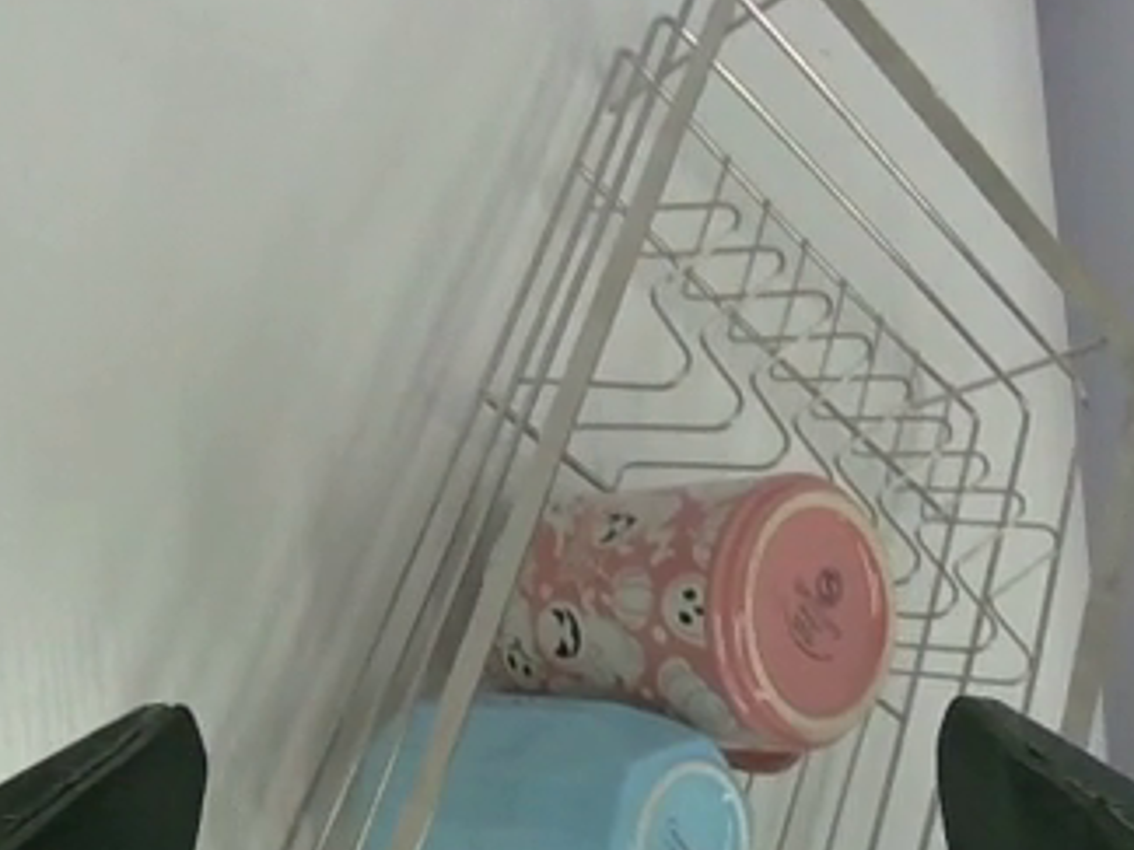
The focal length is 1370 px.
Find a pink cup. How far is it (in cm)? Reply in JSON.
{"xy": [722, 603], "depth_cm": 39.5}
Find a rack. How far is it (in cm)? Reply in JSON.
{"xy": [792, 278], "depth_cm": 65.1}
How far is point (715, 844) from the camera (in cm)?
39.4
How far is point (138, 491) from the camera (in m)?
0.431
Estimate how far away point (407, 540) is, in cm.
49.6
